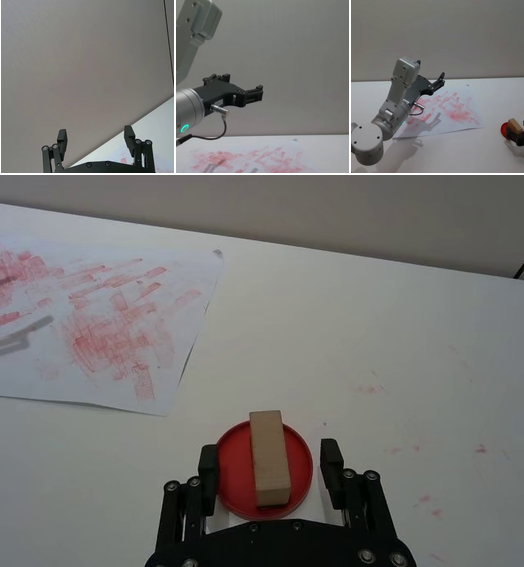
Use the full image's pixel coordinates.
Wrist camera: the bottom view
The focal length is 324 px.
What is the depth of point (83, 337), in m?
0.279
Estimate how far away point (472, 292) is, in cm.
31.7
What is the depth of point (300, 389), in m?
0.249
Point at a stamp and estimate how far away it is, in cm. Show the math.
Location: (269, 444)
Edge pixels: (265, 411), (275, 506)
Size in the image = sqrt((275 - 265)**2 + (506 - 411)**2) = 96 px
Physical size ~ 5.0 cm
Depth = focal length * physical size / size in the image = 324 * 5.0 / 96 = 16.9 cm
